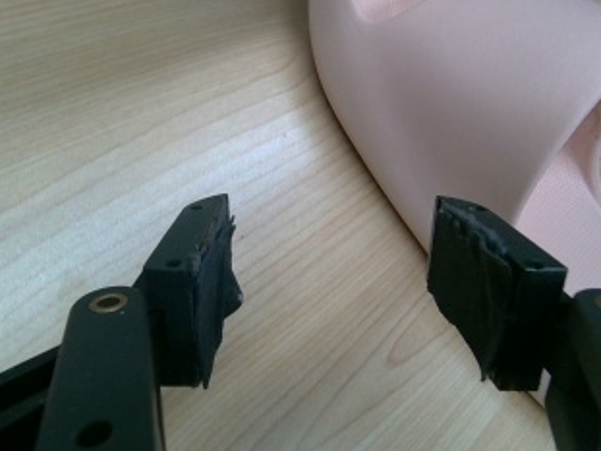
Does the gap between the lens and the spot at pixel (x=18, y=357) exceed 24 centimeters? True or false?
False

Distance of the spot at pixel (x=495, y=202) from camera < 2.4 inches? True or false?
False

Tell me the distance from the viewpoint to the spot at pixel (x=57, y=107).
14.6 centimeters

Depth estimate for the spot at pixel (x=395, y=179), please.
17.4 centimeters

